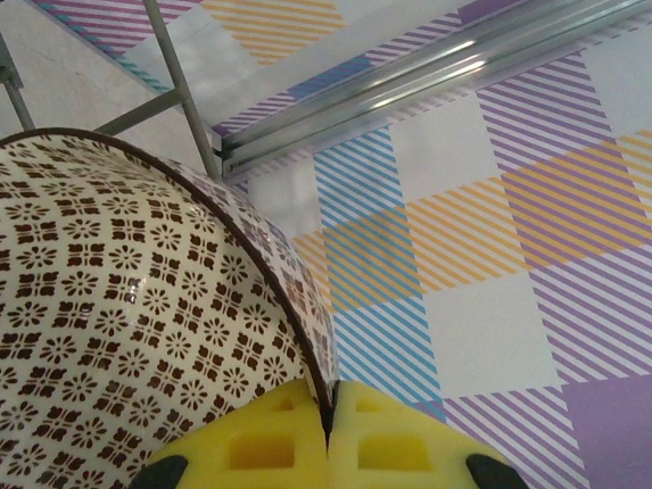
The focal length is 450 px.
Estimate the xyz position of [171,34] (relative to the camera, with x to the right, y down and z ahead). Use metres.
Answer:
(-0.130, -0.176, 0.369)

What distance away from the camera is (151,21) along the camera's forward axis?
0.15 m

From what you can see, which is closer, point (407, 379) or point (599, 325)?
point (599, 325)

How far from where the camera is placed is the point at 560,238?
1.159 feet

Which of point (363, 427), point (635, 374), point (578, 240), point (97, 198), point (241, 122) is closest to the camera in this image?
point (363, 427)

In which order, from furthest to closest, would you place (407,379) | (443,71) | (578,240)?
(443,71), (407,379), (578,240)

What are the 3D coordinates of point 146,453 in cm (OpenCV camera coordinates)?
(-5.8, 6.7, 14.3)

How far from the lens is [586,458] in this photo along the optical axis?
31.0 cm

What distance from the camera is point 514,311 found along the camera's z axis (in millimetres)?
355

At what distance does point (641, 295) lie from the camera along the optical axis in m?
0.32

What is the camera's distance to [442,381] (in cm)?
36.6

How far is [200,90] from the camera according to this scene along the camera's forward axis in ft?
1.42

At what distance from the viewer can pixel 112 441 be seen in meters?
0.14

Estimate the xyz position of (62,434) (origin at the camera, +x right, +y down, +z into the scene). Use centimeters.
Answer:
(-8.2, 5.9, 13.6)

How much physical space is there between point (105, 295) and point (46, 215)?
35 mm

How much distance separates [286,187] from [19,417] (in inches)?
15.05

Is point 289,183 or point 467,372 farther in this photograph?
point 289,183

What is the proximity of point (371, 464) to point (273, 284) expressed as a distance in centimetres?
3.3

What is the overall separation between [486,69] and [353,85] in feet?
0.41

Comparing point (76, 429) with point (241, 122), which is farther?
point (241, 122)

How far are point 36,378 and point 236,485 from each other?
112 millimetres

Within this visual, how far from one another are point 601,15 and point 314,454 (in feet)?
1.43

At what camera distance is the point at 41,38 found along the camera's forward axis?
30.0 cm
